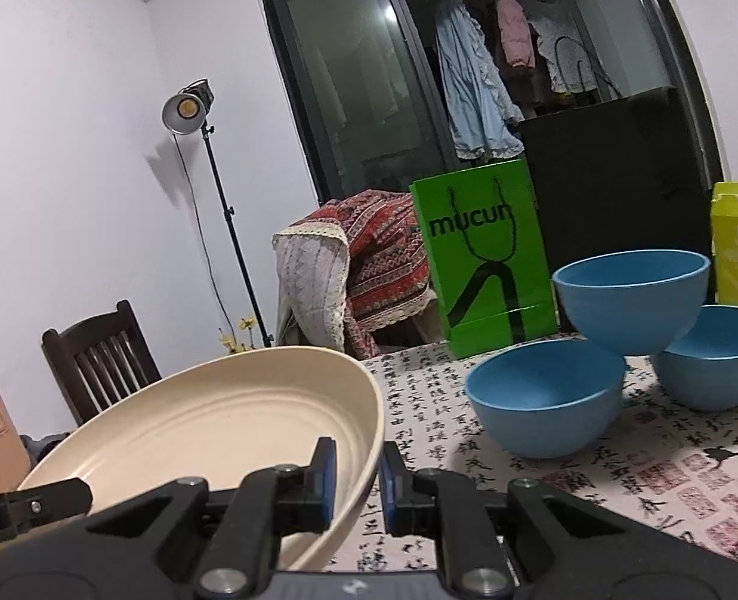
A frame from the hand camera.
The black bag at (612, 202) and the green bag at (484, 267): distance? 22 cm
Work out whether the green bag at (484, 267) or pixel (440, 34) is the more distant one. pixel (440, 34)
What distance separates pixel (398, 515) from the camera? 9 cm
How far back from the lens is pixel (135, 74)? 166 cm
Order the black bag at (612, 202) and pixel (90, 348) by distance to the camera: which is closest? the black bag at (612, 202)
Is pixel (369, 36) or pixel (142, 228) the nearer one? pixel (142, 228)
